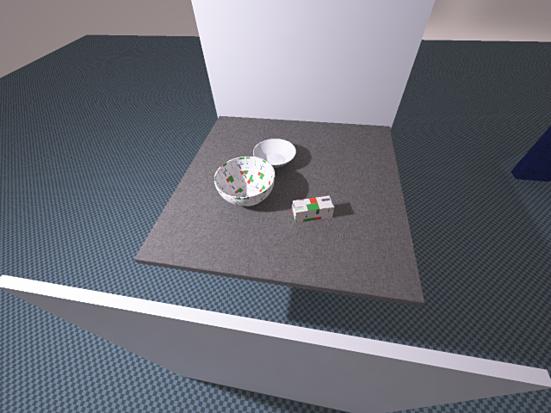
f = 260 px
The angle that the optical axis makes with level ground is 49°.
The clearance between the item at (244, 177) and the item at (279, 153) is 3.1 cm.
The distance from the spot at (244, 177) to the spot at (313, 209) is 31.5 cm.
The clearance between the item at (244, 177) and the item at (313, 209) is 8.3 cm.
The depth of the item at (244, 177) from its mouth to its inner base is 9.4 cm.
